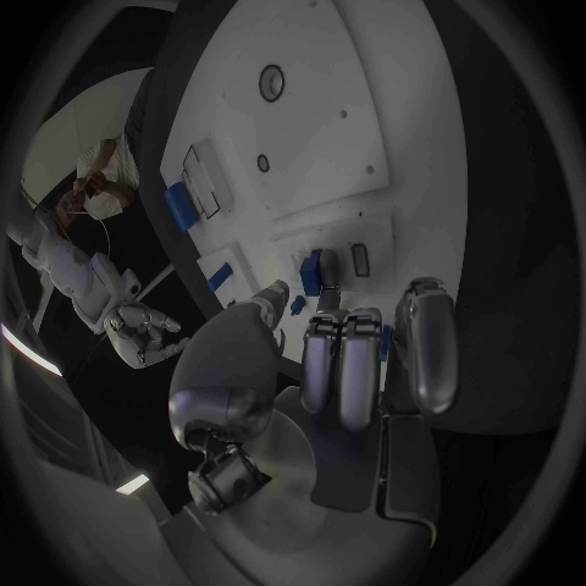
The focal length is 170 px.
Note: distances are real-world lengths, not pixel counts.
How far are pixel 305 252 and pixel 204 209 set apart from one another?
0.137 m

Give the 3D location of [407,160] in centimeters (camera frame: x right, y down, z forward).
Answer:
(6.6, -6.3, 7.3)

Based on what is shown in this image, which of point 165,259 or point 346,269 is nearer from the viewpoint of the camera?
point 346,269

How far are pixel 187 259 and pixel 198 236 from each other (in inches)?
7.61

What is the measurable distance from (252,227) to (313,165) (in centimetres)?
10.2

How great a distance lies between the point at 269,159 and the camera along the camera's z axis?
0.113 metres

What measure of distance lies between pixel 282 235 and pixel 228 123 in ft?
0.333

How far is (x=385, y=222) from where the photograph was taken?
9.5cm

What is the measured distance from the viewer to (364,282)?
12.9 centimetres

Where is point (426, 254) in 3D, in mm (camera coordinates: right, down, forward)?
(92, -22, 94)

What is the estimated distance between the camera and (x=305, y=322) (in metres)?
0.228

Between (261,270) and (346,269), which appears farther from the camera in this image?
(261,270)

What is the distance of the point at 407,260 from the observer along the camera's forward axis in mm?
106

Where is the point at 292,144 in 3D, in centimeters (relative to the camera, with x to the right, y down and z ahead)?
(-0.2, -8.3, 9.8)

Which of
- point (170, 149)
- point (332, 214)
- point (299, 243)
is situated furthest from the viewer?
point (170, 149)

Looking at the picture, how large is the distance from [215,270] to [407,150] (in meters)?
0.287

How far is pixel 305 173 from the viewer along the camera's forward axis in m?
0.106

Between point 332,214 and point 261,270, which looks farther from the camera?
point 261,270

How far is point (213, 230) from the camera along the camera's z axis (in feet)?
0.750

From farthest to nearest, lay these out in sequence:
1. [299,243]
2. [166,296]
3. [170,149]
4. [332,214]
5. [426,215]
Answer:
[166,296] → [170,149] → [299,243] → [332,214] → [426,215]

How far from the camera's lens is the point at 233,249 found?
20.9 centimetres

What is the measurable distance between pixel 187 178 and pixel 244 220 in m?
0.098

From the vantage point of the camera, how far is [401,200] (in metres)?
0.088
